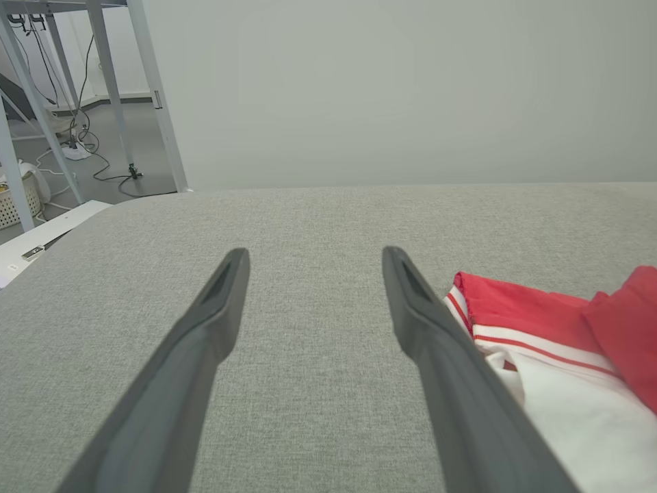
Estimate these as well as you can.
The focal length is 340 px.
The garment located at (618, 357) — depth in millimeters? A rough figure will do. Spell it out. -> one hundred ninety-two millimetres
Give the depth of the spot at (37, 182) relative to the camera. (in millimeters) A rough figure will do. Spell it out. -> one thousand thirty-three millimetres
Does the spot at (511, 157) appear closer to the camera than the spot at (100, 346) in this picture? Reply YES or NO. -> NO
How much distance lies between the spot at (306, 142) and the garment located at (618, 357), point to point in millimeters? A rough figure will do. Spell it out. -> five hundred forty-seven millimetres
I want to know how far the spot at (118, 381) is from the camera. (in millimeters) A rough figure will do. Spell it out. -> two hundred three millimetres
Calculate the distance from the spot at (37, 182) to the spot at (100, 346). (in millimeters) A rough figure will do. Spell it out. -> one thousand one hundred ninety-six millimetres
